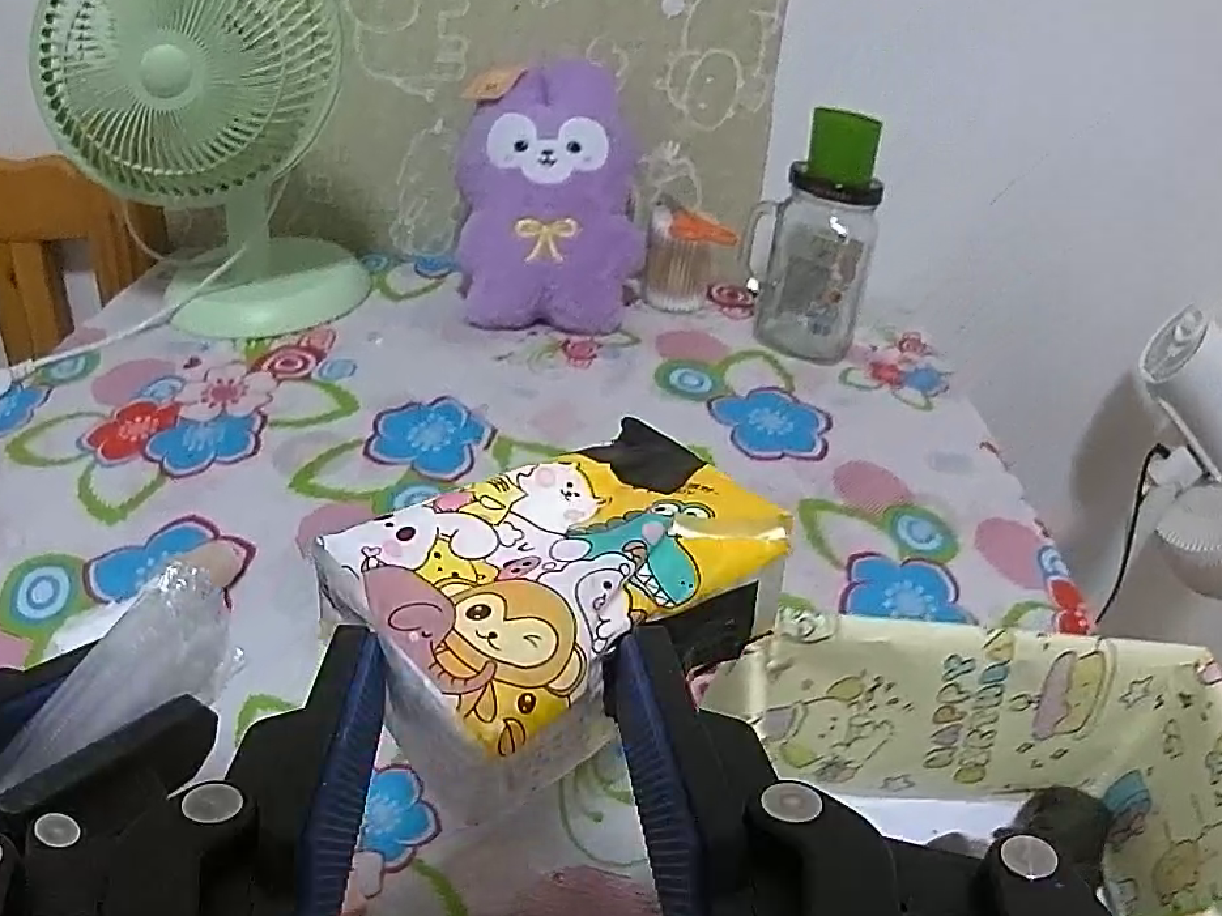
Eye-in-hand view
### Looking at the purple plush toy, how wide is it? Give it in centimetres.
12.7 cm

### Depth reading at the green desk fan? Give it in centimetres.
42.3 cm

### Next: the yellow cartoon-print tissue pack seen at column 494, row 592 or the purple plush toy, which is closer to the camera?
the yellow cartoon-print tissue pack

